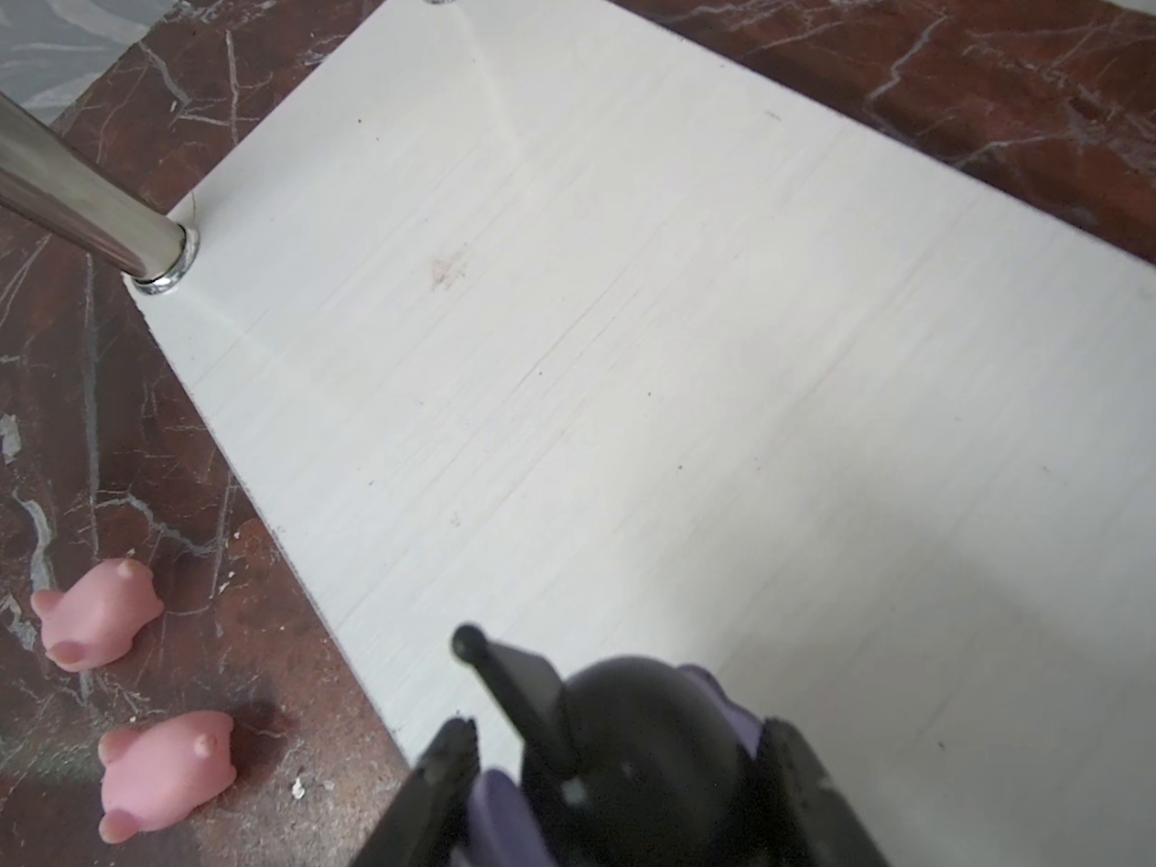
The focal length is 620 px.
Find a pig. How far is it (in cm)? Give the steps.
Pixel: (92, 616)
Edge pixels: (81, 577), (119, 657)
Apparent span = √((119 - 81)² + (657 - 577)²) = 89 px
Real span ≈ 3.4 cm
Distance = focal length · real span / apparent span = 620 · 3.4 / 89 = 23.7 cm
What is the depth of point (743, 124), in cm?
19.0
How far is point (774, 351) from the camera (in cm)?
16.1
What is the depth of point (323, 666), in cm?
23.6
